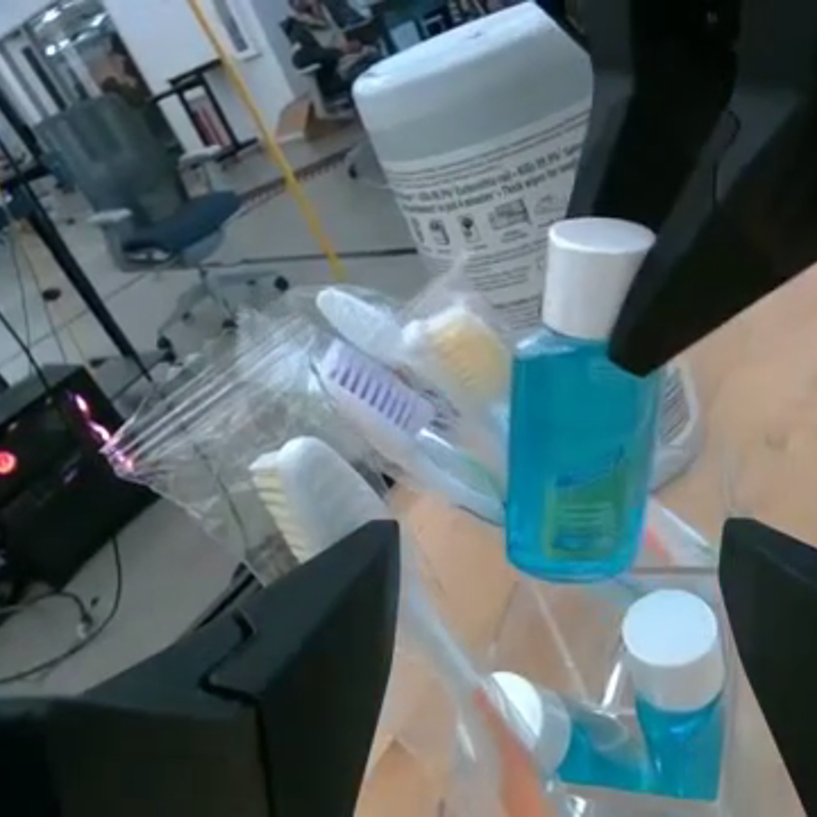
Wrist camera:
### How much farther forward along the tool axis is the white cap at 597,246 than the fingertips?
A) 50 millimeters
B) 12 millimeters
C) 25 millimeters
A

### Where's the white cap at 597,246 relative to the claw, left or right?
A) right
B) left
A

